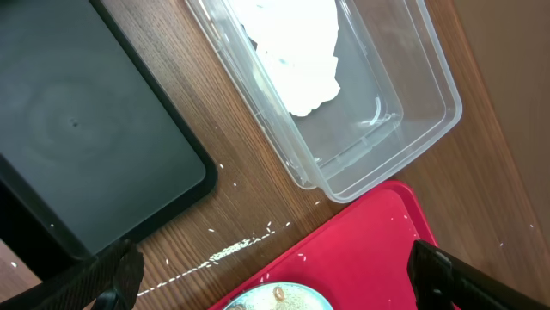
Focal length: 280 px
Q: Checking: how far is the spot at pixel (112, 15) from my camera right now? I need it in metres. Roughly is fine. Digits only.
A: 0.29
Q: the camera and the black tray near (78, 129) less than 0.5m apart?
A: Yes.
Q: Calculate the distance from the black tray near (78, 129) to the spot at pixel (112, 15). I need it in metres. Roughly is fine. Digits only.
A: 0.12
Q: Not the pixel distance, the real one: how far is the spot at pixel (400, 114) from the spot at pixel (412, 104)? I need it in metres. Roughly is fine. Digits only.
A: 0.03
Q: Along the viewing direction, how far away is the spot at pixel (279, 68)? I need it in metres. Roughly is fine. Digits only.
A: 0.32
Q: Nearer to camera: the spot at pixel (113, 280), or the spot at pixel (523, 251)?
A: spot at pixel (113, 280)
Q: I want to know how far the spot at pixel (412, 104) is from the camera. I need it in metres. Roughly is fine. Digits only.
A: 0.36
